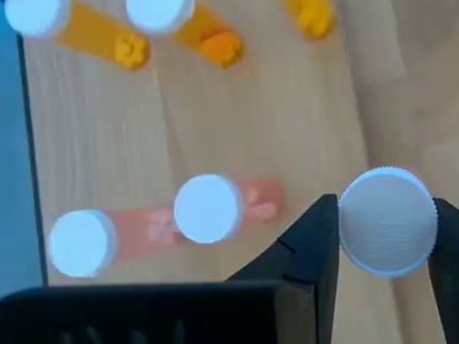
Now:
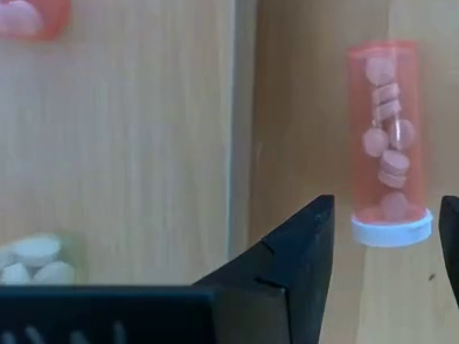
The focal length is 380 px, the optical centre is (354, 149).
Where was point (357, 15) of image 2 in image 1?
[409, 164]
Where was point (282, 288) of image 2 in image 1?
on the gripper
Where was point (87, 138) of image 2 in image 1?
hidden
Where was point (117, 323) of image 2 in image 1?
on the gripper
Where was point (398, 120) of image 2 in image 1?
hidden
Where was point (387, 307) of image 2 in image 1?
out of view
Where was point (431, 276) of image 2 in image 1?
out of view
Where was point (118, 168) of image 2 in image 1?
hidden
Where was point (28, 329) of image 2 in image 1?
on the gripper
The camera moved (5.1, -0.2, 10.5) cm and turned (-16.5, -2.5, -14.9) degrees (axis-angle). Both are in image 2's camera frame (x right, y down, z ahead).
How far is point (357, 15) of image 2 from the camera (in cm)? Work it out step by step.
In image 1: (409, 164)
Lens distortion: small
Without the rotation = (409, 164) rotated by (16.5, 2.5, 14.9) degrees = (436, 70)
Shift in x = 436 − 357 = 79 px
Pixels from centre = 436 − 354 = 82 px
Depth = (focal length × move right − pixels from centre × move ahead) / shift = (380 × 5.1 − 82 × 10.5) / 79 = (1938 − 861) / 79 = 1077 / 79 = 13.6 cm
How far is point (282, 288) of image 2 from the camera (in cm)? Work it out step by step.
In image 1: it moves with the camera, so can't triangulate
Depth ≈ 5.9 cm
